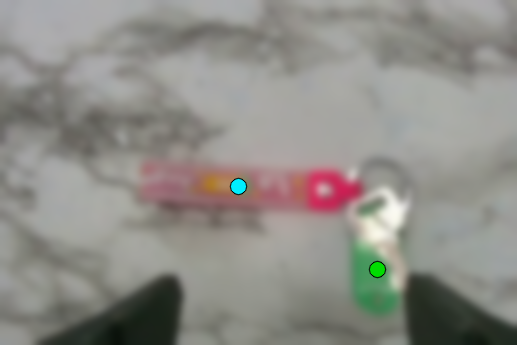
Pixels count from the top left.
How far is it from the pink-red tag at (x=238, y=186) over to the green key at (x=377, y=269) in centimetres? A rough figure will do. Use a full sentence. The distance separating the pink-red tag at (x=238, y=186) and the green key at (x=377, y=269) is roughly 8 cm.
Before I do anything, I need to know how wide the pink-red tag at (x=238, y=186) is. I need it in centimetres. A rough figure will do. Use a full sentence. The pink-red tag at (x=238, y=186) is roughly 2 cm across.
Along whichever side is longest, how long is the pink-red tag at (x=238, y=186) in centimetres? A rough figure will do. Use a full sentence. The overall length of the pink-red tag at (x=238, y=186) works out to 11 cm.
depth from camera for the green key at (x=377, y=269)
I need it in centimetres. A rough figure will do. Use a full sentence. The z-distance from the camera to the green key at (x=377, y=269) is 23 cm.
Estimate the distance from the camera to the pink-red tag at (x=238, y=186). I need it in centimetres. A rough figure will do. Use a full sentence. From the viewpoint of this photo, the pink-red tag at (x=238, y=186) is 24 cm away.
